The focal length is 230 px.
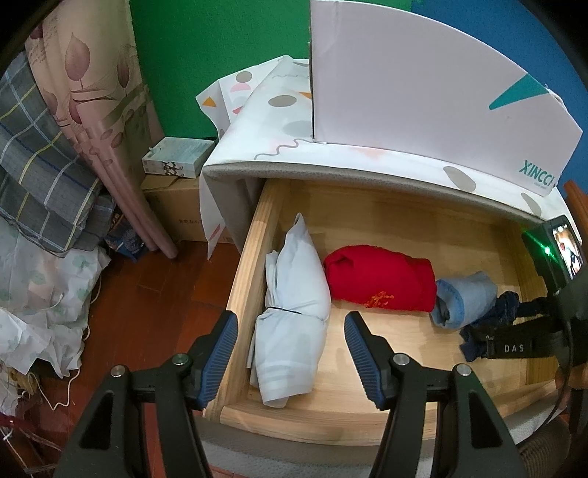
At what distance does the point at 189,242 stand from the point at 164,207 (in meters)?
0.181

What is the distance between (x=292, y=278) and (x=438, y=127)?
18.1 cm

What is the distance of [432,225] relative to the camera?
28.3 centimetres

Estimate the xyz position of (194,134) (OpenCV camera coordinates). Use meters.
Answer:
(-0.278, -0.347, 0.549)

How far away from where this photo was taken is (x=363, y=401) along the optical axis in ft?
0.603

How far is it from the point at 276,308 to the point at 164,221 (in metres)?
0.562

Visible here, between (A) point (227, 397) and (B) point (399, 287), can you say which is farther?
(B) point (399, 287)

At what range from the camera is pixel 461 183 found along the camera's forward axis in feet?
0.439

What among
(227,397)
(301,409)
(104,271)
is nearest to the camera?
(227,397)

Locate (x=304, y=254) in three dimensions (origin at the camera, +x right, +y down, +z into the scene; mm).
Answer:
(14, 1, 216)

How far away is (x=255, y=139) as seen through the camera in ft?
0.553

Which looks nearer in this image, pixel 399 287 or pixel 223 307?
pixel 399 287

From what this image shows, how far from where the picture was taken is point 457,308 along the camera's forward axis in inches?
6.99

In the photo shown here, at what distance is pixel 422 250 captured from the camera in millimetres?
265

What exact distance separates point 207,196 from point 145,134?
0.472 meters

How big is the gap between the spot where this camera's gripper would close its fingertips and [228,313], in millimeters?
41

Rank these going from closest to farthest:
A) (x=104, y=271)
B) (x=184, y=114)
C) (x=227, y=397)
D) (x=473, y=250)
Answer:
(x=227, y=397), (x=473, y=250), (x=184, y=114), (x=104, y=271)

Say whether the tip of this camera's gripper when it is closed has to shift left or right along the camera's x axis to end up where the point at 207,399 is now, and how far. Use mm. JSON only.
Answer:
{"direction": "left", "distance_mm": 29}

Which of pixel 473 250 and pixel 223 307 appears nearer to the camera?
pixel 473 250

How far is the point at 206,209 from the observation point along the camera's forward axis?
0.230 metres

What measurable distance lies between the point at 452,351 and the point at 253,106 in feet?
1.182

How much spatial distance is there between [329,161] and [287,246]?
93 mm

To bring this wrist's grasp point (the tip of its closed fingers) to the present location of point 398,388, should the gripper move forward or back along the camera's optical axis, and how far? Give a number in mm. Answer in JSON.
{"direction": "back", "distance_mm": 69}

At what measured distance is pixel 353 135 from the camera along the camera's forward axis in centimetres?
15.0

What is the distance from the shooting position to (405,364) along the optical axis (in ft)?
0.222

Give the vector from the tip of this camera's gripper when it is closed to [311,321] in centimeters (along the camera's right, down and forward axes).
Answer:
(1.9, 2.5, 6.0)

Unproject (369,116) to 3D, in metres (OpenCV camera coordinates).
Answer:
(0.057, -0.098, 0.134)
